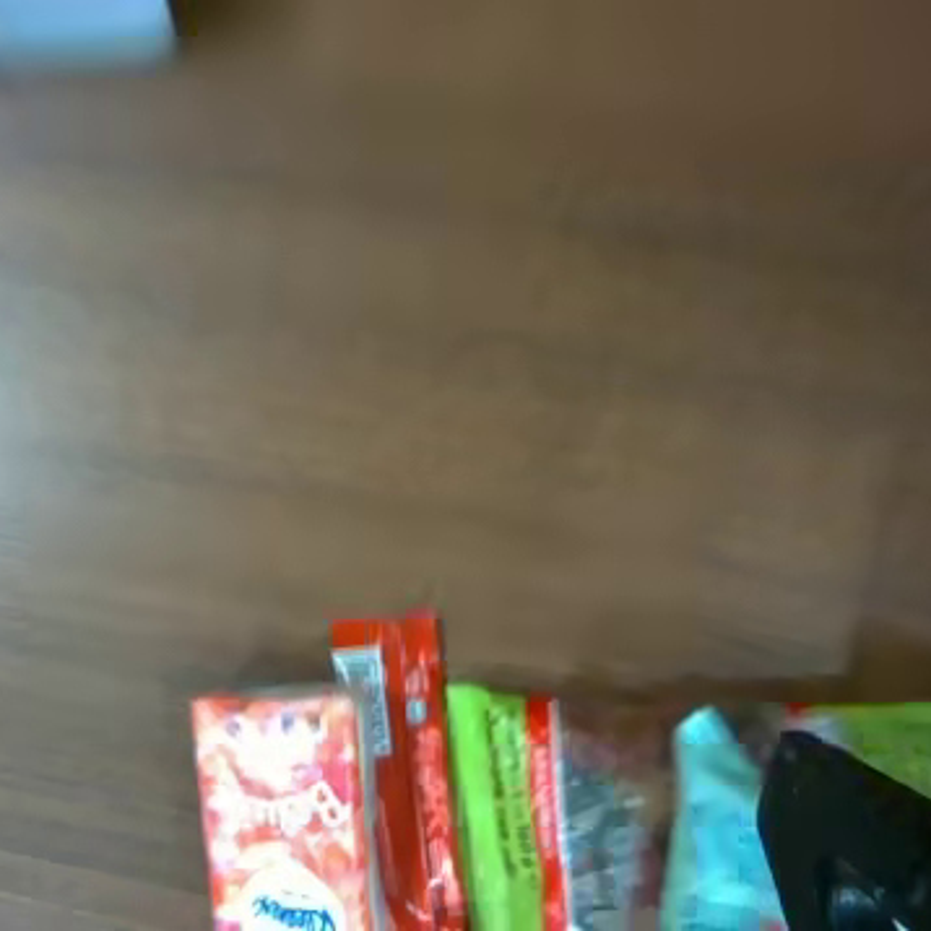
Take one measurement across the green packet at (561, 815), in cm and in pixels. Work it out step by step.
True size: about 6.1 cm
Opposite edges: (459, 805), (666, 827)
Apparent size = sqrt((666 - 459)^2 + (827 - 805)^2) = 208 px
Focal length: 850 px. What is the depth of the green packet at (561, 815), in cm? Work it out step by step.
Depth = focal length * true size / apparent size = 850 * 6.1 / 208 = 24.9 cm
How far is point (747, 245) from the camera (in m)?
0.283
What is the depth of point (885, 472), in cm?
27.3
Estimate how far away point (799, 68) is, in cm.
28.7
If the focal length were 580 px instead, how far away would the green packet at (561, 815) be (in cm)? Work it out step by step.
Depth = focal length * true size / apparent size = 580 * 6.1 / 208 = 17.0 cm
